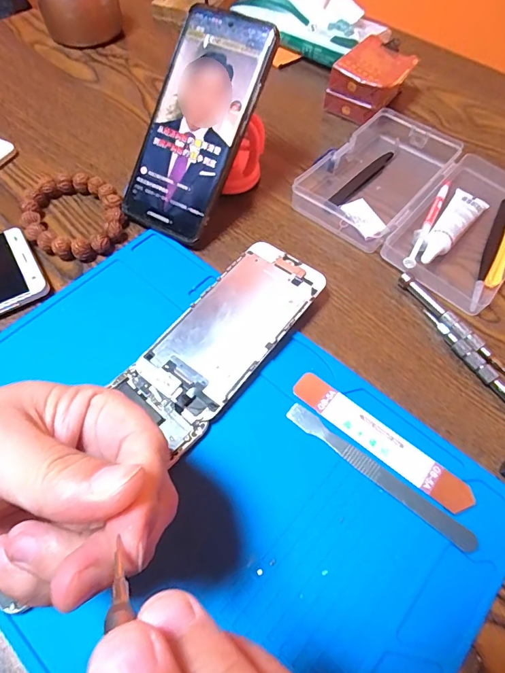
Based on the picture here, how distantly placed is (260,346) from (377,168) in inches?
8.74

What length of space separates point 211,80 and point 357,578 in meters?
0.338

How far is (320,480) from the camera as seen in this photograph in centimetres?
24.4

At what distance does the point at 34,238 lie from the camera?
0.326 metres

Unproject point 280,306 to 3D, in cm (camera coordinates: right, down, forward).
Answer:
(1.9, -2.1, 28.9)

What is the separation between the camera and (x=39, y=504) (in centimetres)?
12.9

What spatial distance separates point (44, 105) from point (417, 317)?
42.2 cm

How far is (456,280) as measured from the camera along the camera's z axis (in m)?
0.327

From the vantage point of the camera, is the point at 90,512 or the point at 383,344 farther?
the point at 383,344

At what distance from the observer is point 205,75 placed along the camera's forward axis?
308 millimetres

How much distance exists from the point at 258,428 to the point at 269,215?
187mm

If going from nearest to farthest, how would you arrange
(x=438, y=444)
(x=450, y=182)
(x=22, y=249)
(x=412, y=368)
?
(x=438, y=444)
(x=412, y=368)
(x=22, y=249)
(x=450, y=182)

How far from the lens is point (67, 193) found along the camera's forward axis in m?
0.363

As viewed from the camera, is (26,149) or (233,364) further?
(26,149)

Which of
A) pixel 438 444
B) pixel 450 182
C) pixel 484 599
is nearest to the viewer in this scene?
pixel 484 599

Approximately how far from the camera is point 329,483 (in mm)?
243

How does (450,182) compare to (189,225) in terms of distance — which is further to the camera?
(450,182)

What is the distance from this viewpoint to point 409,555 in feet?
0.735

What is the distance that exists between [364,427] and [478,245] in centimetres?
19.2

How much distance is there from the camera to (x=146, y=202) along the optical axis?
0.339m

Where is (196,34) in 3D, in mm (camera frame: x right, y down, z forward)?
(-42, -226, 314)

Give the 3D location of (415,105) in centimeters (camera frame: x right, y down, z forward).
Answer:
(17.4, -24.7, 44.8)

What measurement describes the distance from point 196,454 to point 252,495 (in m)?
0.041
